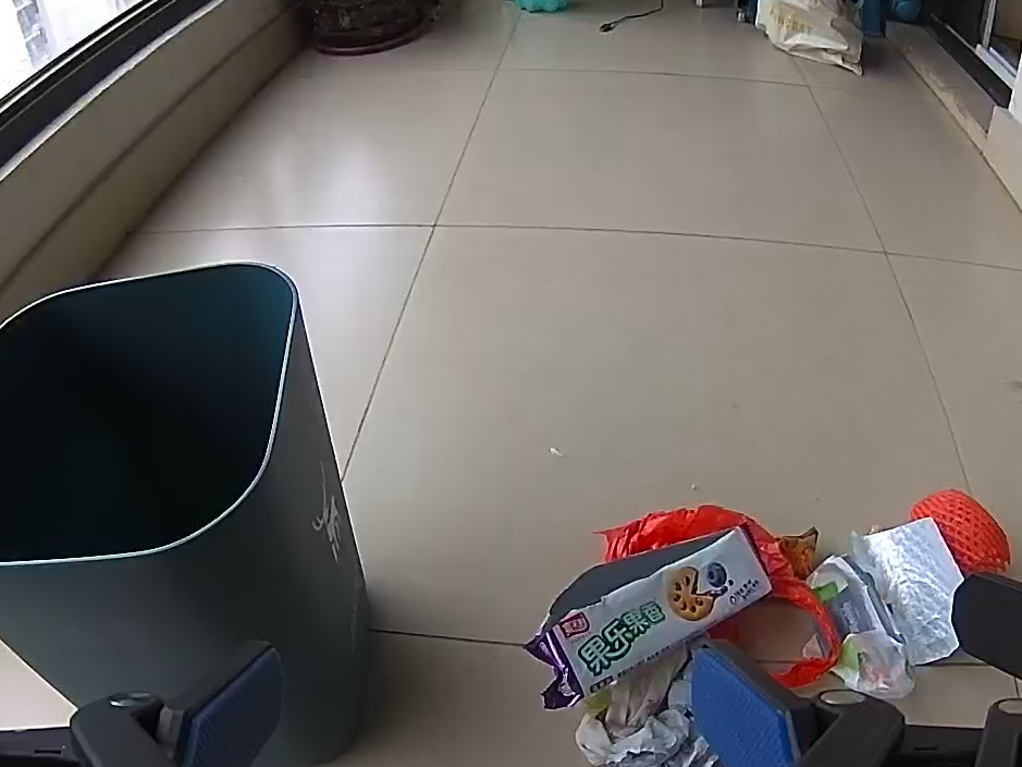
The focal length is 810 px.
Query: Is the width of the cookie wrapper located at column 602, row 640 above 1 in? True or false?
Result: True.
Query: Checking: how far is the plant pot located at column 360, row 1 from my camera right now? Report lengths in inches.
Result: It's about 68.4 in away.
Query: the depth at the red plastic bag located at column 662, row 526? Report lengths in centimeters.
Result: Around 59.0 cm.
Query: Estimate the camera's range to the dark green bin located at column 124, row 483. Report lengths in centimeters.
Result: It's roughly 56.1 cm from the lens.
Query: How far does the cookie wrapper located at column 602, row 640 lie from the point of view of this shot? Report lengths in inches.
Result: Approximately 19.3 in.
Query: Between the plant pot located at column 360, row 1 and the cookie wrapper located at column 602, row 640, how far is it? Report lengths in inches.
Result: Roughly 70.9 in in a straight line.
